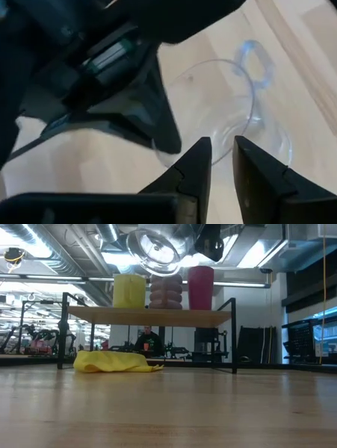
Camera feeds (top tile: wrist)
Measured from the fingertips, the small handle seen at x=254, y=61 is 28.2cm away.
